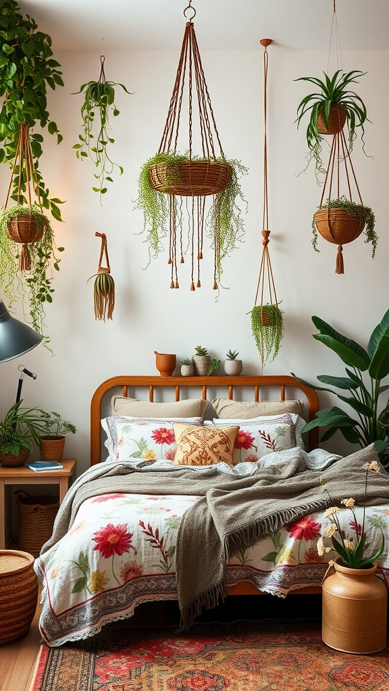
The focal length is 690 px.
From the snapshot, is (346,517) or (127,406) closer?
(346,517)

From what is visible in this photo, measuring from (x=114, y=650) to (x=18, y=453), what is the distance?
1.70 m

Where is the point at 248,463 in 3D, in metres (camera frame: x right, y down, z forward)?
(0.31, 0.68, 3.99)

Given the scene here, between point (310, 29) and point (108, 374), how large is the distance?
260 centimetres

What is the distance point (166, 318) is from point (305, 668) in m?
2.59

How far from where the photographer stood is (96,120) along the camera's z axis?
471 centimetres

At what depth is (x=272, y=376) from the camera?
473cm

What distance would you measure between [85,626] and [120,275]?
252cm

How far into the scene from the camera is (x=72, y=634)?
2.84 metres

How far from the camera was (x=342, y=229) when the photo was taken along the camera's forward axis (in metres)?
4.11

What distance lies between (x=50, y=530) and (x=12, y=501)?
0.47 metres

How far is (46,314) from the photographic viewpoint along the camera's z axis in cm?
473

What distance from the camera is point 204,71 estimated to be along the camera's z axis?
4.73 metres

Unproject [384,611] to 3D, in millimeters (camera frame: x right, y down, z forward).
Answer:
(775, 1086, 2822)

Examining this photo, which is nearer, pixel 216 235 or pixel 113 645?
pixel 113 645

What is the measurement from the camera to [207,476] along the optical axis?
145 inches

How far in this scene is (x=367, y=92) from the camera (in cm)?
476

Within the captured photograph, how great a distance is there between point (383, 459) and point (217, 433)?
1058 millimetres

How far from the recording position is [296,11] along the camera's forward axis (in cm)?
415

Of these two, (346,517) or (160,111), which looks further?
(160,111)

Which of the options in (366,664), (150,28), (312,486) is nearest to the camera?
(366,664)

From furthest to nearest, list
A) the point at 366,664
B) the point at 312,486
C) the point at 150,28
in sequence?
1. the point at 150,28
2. the point at 312,486
3. the point at 366,664

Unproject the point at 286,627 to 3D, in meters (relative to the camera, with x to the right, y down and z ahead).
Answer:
(0.42, 1.27, 3.12)
